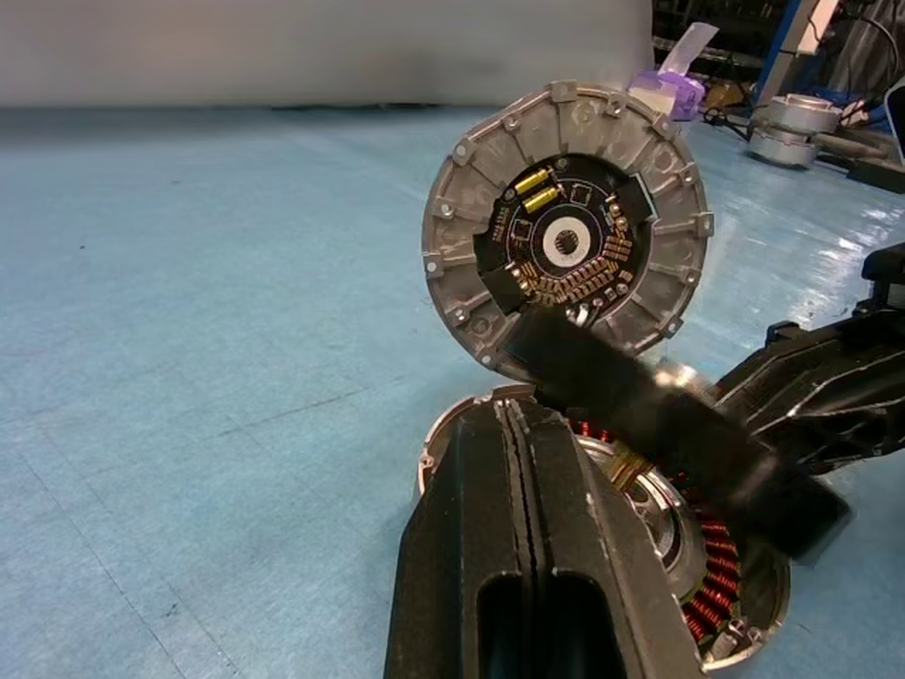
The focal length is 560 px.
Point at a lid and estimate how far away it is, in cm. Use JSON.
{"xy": [567, 204], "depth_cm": 16.9}
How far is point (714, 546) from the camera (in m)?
0.143
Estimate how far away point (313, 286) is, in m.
0.276
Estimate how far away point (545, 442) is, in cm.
8.2
